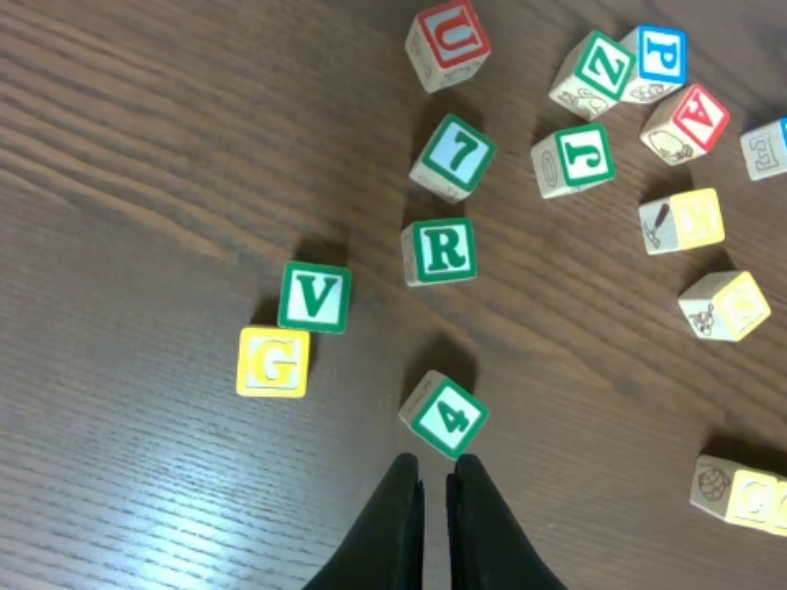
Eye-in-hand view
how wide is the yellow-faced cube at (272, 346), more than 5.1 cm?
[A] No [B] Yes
A

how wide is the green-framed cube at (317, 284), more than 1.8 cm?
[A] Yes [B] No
A

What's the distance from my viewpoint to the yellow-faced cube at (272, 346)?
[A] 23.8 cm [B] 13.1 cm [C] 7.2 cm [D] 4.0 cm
A

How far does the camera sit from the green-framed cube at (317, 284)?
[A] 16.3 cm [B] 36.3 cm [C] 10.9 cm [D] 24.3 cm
D

